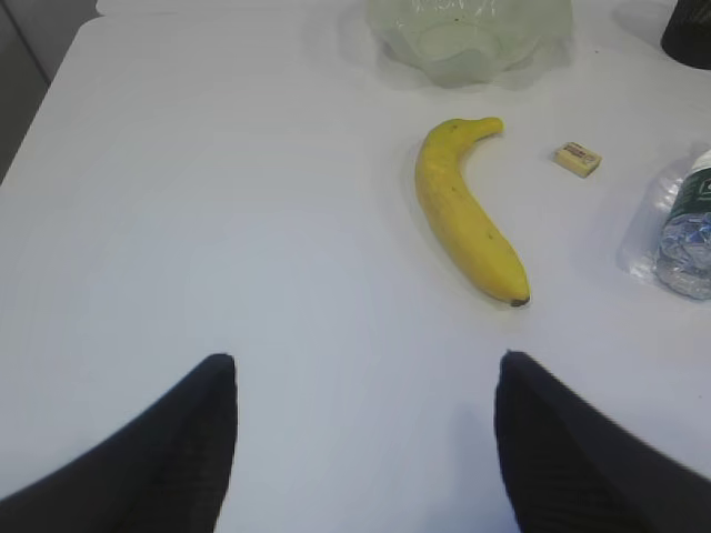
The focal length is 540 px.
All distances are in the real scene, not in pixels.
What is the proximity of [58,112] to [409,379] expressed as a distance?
0.428 m

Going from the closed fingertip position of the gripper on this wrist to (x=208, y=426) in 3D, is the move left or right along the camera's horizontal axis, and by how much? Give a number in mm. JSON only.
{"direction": "left", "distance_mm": 29}

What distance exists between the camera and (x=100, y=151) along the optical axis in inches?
19.65

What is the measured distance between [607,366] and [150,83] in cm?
48.9

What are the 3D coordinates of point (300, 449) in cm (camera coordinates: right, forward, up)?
(-3.3, 32.9, -12.1)

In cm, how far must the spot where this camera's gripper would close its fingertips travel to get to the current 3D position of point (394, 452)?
22.6

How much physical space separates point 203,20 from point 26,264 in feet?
1.165

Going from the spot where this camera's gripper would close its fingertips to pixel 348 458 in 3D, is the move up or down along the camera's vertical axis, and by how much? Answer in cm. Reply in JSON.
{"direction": "down", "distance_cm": 9.3}

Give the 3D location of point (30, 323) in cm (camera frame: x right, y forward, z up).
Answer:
(-22.9, 38.8, -5.3)

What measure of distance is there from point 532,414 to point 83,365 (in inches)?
13.66

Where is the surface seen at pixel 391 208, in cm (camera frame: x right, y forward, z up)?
(3.0, 44.7, 3.3)

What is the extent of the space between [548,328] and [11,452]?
13.74 inches

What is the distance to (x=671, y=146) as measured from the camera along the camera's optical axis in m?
0.486

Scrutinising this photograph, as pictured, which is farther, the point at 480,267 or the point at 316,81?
the point at 316,81

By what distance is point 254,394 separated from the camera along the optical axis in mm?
351

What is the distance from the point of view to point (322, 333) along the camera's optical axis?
14.84 inches

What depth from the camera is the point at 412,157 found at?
0.484 m

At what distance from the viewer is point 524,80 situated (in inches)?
21.58

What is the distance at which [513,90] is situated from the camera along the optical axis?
21.21 inches

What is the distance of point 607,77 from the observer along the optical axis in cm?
55.0

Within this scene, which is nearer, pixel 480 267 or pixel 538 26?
pixel 480 267

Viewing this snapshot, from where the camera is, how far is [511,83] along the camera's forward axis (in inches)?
21.51

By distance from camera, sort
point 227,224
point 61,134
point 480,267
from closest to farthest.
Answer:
point 480,267, point 227,224, point 61,134

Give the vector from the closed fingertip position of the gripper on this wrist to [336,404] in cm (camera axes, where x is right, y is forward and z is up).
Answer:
(-1.5, 22.5, -6.7)

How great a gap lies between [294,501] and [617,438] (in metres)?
0.265

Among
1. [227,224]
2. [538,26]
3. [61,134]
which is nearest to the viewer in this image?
[227,224]

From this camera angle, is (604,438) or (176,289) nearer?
(604,438)
